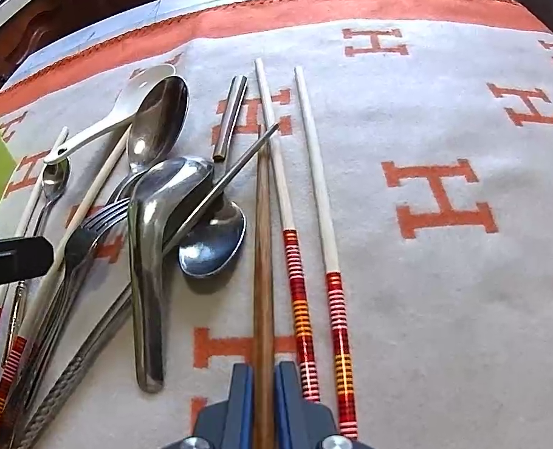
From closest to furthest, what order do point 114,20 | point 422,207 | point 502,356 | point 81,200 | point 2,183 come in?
point 502,356, point 422,207, point 81,200, point 2,183, point 114,20

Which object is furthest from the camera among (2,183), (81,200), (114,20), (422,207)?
(114,20)

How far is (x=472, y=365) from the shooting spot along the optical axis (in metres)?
0.112

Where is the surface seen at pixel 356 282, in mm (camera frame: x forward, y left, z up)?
(140, -31, -22)

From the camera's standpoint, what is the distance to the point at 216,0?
366 millimetres

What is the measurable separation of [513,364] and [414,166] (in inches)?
3.93

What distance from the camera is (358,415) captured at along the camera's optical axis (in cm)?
11.0

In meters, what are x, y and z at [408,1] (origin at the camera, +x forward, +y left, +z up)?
(0.289, -0.124, 0.214)

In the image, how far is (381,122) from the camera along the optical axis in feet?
0.625

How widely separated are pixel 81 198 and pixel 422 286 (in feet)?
0.620

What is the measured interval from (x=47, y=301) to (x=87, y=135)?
3.98 inches

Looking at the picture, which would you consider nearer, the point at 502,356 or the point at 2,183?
the point at 502,356

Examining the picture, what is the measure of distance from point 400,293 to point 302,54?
0.187 meters

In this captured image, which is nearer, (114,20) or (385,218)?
(385,218)

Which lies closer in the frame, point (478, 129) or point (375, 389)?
point (375, 389)

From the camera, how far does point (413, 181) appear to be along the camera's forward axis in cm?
16.4

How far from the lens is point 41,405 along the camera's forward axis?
0.406 feet

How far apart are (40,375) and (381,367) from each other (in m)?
0.148

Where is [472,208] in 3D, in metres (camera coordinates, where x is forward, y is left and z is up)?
(0.150, -0.088, 0.010)

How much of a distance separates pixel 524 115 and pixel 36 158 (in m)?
0.338

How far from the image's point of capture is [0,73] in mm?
525

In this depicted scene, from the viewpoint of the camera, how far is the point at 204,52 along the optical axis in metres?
0.271

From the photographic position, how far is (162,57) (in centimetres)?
28.7
